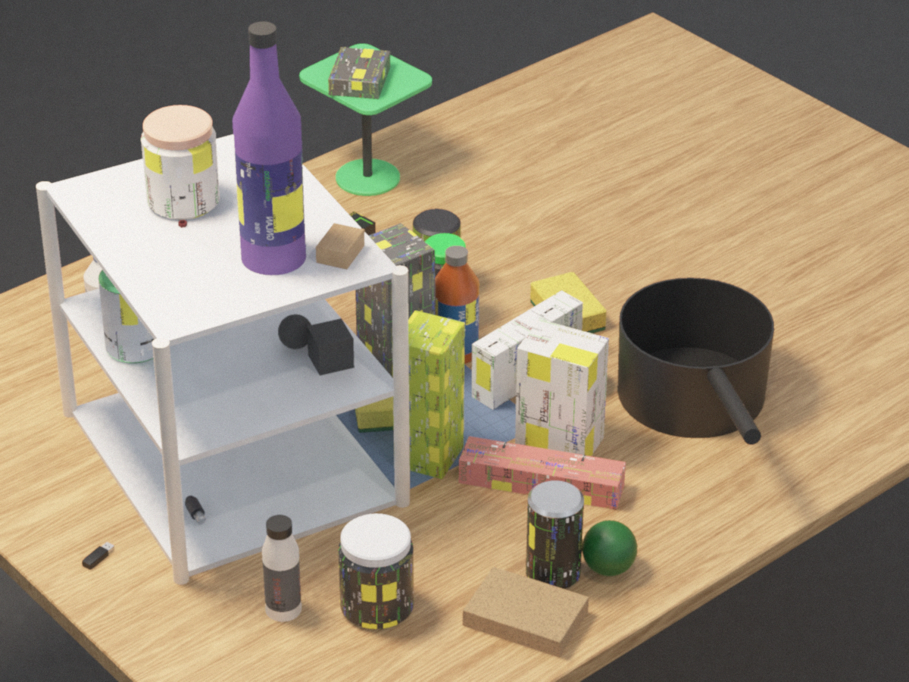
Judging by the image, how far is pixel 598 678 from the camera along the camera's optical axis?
370.1 cm

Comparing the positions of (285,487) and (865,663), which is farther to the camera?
(865,663)

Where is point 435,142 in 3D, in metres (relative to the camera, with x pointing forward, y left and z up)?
(3.624, 0.030, 0.303)

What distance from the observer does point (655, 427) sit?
3057mm

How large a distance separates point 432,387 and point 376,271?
224 mm

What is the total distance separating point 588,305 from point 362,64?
1.654 ft

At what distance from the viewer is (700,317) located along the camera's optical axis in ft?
10.395

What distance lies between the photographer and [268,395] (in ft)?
9.260

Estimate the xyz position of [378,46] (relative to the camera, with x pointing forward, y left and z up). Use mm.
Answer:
(5302, 170, 658)

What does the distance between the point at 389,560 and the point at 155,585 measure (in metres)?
0.309

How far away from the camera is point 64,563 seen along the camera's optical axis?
2.850 metres

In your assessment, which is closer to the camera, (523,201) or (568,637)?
(568,637)

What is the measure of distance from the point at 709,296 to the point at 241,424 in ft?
2.334

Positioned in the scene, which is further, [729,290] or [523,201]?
[523,201]

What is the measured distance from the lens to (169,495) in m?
2.739

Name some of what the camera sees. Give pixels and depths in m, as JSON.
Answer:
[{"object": "cube", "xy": [330, 346], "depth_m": 2.835}, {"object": "bottle", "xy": [281, 570], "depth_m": 2.722}]

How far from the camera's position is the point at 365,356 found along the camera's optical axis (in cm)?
288.6

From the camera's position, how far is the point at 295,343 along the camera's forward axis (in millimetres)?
2875
